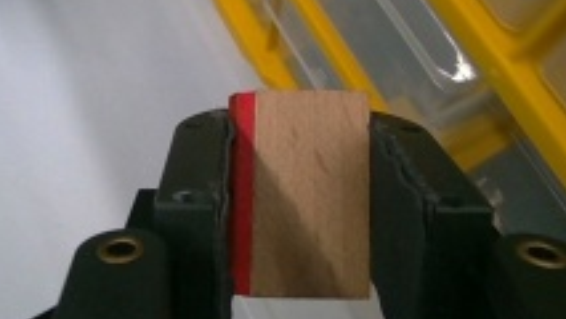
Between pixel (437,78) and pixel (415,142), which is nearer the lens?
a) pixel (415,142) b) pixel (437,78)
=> a
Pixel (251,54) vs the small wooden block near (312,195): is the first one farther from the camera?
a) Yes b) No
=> a
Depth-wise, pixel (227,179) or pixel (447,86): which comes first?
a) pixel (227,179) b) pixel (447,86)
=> a
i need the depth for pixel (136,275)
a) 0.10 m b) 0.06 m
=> b
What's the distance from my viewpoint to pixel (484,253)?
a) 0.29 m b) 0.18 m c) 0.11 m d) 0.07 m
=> d
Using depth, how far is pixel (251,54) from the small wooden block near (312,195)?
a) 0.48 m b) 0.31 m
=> b
